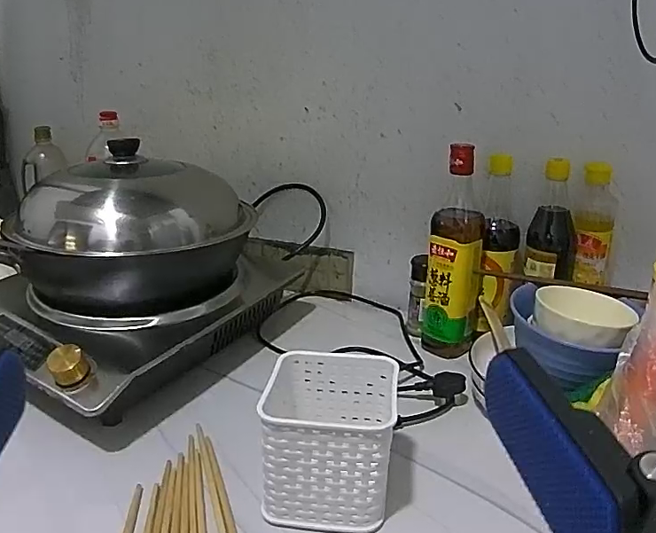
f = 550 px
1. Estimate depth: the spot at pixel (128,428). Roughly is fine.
Close to 524 mm.
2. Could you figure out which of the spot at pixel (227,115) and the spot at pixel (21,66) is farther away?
The spot at pixel (21,66).
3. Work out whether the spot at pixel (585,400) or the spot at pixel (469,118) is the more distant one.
Looks like the spot at pixel (469,118).
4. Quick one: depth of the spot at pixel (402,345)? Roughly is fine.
Roughly 719 mm from the viewpoint.
